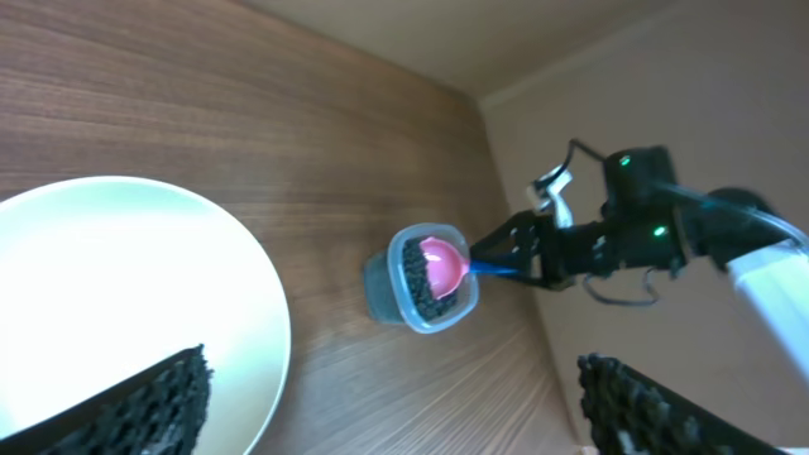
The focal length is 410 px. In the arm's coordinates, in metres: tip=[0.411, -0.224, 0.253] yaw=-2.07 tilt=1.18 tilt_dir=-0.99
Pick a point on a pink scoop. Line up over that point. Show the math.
Pink scoop: pixel (448, 264)
Going straight down, the gripper lands at: (77, 416)
Offset right in the image ~ 0.313 m
Offset up in the image ~ 0.189 m
Image right, in the arm's axes = (cos(yaw), sin(yaw)) = (cos(-2.07), sin(-2.07)) = (-0.479, -0.878)
Image up, in the arm's axes = (-sin(yaw), cos(yaw)) = (0.878, -0.479)
Move = offset right * image right + offset up * image up = 0.313 * (-0.479, -0.878) + 0.189 * (0.878, -0.479) = (0.016, -0.365) m
Goal = tip + move = (0.411, -0.224) + (0.016, -0.365) = (0.427, -0.589) m
Length of the move = sqrt(0.016**2 + (-0.365)**2) = 0.365 m
Already lined up (within 0.02 m)? 0.365 >= 0.02, so no
